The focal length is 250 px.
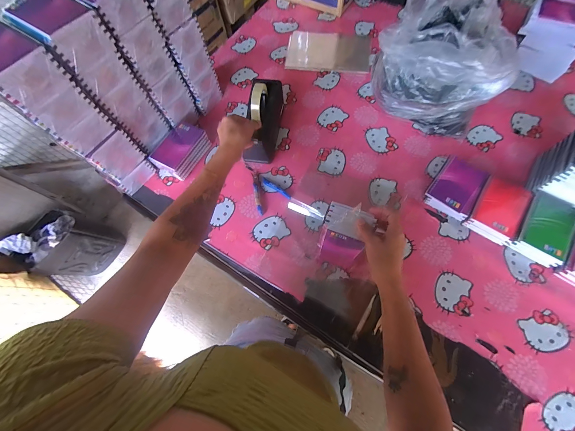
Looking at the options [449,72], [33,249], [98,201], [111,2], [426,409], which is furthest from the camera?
[98,201]

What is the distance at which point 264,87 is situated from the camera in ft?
2.07

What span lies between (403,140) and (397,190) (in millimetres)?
157

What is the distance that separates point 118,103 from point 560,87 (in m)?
1.15

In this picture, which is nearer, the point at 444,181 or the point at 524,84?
the point at 444,181

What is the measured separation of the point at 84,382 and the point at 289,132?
0.65 m

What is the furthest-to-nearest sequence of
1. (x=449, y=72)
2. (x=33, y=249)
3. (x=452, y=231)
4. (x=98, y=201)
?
(x=98, y=201) > (x=33, y=249) > (x=452, y=231) > (x=449, y=72)

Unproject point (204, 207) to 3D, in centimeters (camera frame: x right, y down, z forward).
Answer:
(-14.1, -1.3, 42.7)

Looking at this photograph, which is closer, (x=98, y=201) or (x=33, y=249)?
(x=33, y=249)

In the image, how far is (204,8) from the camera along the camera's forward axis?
193.0 cm

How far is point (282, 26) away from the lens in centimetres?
88.9

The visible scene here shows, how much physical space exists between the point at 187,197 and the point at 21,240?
135.7 centimetres

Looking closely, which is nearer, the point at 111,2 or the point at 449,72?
the point at 111,2

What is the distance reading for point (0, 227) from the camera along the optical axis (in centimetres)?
120.8

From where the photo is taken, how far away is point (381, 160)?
657 mm

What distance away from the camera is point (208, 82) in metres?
0.70

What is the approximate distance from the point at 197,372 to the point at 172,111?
627 mm

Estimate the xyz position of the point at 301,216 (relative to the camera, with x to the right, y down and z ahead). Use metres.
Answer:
(0.033, 0.001, 0.611)

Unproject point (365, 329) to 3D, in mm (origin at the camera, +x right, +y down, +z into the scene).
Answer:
(160, 233, 516)

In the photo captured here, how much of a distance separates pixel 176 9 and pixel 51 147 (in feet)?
5.99

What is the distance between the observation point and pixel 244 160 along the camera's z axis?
2.200ft

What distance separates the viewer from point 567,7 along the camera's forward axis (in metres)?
0.65

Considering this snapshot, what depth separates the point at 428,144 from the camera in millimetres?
670
